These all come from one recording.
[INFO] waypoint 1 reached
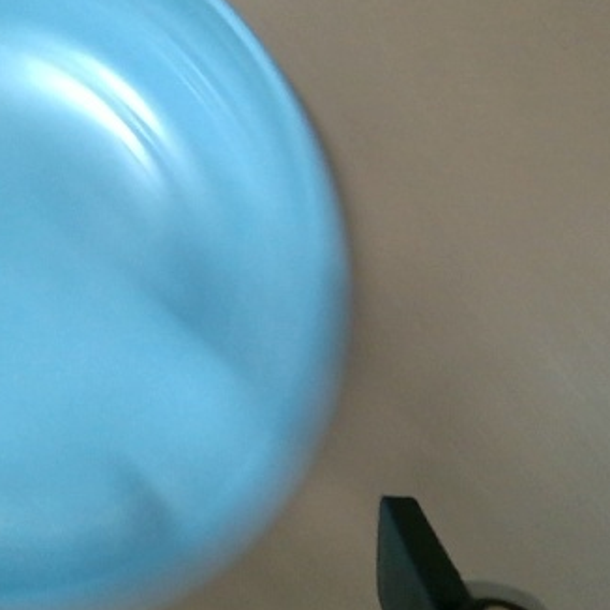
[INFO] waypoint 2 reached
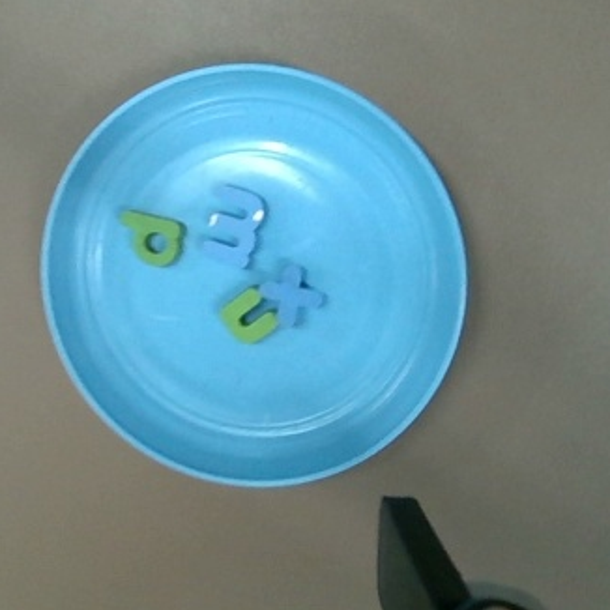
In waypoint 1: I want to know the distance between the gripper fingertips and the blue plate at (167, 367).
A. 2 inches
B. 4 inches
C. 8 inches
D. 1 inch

A

